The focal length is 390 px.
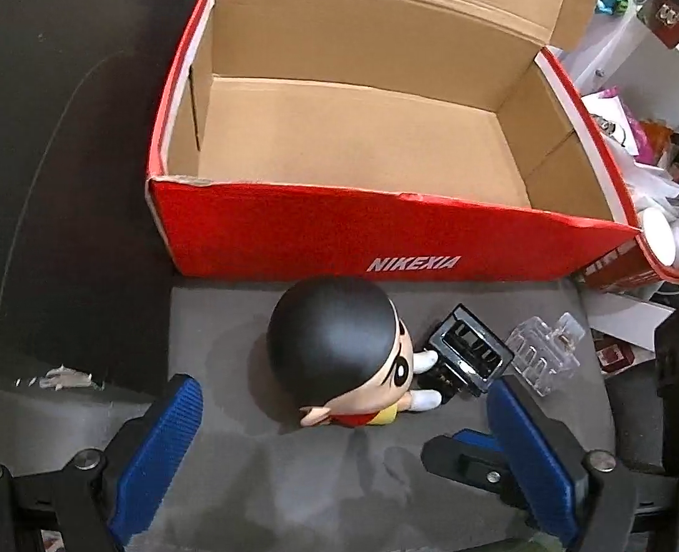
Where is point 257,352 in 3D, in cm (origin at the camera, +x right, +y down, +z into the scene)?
(-4.9, 4.6, 22.2)

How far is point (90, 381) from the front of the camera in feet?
0.41

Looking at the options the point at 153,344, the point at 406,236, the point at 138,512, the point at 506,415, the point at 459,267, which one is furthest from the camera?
the point at 459,267

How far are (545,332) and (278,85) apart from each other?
30.5 cm

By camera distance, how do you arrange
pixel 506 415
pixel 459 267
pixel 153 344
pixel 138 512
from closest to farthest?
1. pixel 138 512
2. pixel 506 415
3. pixel 153 344
4. pixel 459 267

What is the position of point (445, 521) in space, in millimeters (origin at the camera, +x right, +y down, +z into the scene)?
(65, 151, 195)

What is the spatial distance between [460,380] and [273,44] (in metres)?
0.30

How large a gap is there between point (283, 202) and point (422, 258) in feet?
0.34

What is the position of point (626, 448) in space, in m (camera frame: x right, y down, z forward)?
(0.233, 0.141, 0.225)

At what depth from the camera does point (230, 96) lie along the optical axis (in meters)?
0.31

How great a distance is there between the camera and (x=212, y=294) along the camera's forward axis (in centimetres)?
23.1

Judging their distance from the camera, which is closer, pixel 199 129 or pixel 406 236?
pixel 406 236

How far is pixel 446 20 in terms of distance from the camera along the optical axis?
0.889 feet

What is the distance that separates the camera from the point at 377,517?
0.19m

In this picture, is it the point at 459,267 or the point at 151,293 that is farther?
the point at 459,267

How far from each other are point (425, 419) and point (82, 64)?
271mm

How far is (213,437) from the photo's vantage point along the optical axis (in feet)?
0.63

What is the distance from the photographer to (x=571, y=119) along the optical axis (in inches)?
10.79

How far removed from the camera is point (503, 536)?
195 mm

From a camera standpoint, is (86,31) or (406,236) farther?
(406,236)

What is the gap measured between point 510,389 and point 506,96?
1.212 ft

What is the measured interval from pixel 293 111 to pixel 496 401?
0.953 feet

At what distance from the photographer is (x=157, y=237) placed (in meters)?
0.20
